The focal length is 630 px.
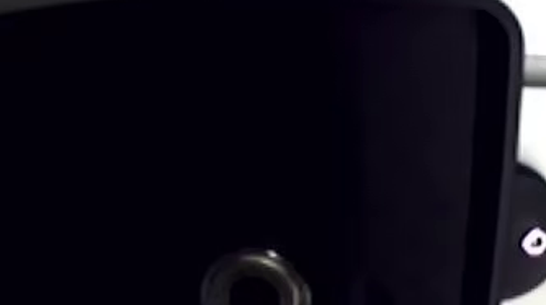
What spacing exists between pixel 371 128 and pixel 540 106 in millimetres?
51

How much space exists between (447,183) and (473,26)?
47 mm

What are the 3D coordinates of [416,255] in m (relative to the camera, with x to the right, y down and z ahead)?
(0.043, 0.031, 0.186)

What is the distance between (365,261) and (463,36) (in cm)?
7.3

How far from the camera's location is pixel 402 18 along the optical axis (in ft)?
0.539

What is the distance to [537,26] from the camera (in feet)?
0.541

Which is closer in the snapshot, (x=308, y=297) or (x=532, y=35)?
(x=532, y=35)

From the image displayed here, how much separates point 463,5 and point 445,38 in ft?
0.047

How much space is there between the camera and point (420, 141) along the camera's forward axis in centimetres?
17.5

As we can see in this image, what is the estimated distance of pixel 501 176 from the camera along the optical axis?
0.162m

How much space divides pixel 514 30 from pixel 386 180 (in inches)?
2.28

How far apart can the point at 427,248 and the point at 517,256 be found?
1.10 inches

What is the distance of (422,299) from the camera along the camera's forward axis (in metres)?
0.190

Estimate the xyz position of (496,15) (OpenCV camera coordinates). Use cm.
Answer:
(5.5, -3.6, 14.9)

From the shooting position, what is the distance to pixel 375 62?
6.67 inches

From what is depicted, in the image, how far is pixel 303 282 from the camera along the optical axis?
0.187m

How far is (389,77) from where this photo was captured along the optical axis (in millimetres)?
170

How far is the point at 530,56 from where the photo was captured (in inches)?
6.73

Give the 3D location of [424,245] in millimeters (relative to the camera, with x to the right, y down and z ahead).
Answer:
(46, 28, 185)
